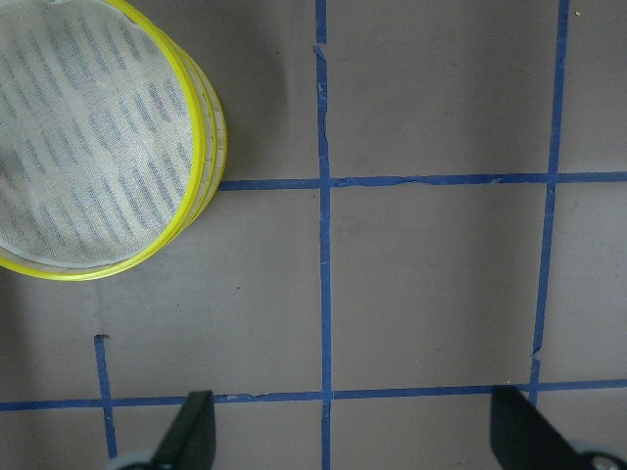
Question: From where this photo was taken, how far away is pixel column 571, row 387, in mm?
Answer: I'd say 523 mm.

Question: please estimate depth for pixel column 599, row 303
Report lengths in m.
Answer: The depth is 0.504 m.

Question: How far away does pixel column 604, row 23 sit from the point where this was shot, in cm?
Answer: About 44.4 cm.

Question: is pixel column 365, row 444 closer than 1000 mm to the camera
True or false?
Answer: True

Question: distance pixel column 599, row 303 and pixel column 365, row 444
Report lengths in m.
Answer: About 0.309 m, straight-line.

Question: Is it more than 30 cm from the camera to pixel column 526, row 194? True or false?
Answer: True

